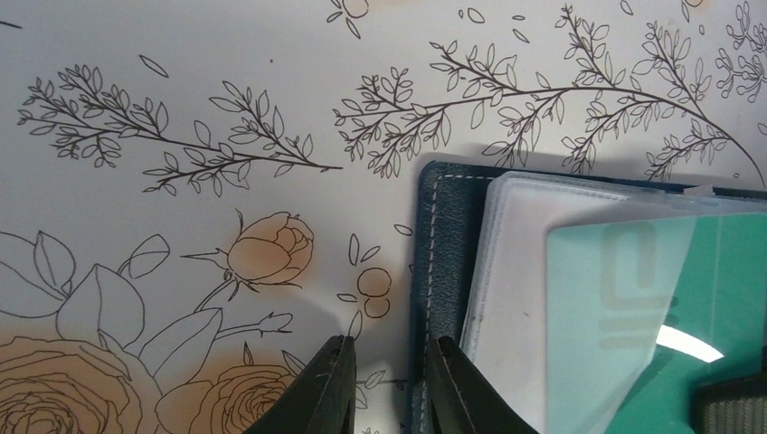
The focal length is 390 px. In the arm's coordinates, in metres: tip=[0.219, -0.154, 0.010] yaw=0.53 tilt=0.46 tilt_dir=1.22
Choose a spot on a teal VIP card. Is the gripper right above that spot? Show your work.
Teal VIP card: pixel (656, 282)
Spot straight below the gripper: (383, 345)
Error right in the image ≈ 0.074 m
Error up in the image ≈ 0.012 m
Image right, in the arm's axes = (cos(yaw), sin(yaw)) = (cos(0.53), sin(0.53)) = (0.863, 0.506)
Image up, in the arm's axes = (-sin(yaw), cos(yaw)) = (-0.506, 0.863)
Move = error right × image right + error up × image up = 0.074 × (0.863, 0.506) + 0.012 × (-0.506, 0.863) = (0.058, 0.048) m
Goal = tip + move = (0.219, -0.154) + (0.058, 0.048) = (0.277, -0.106) m
Distance to move = √(0.058² + 0.048²) = 0.075 m
Lined up (within 0.02 m)? 0.075 ≥ 0.02, so no
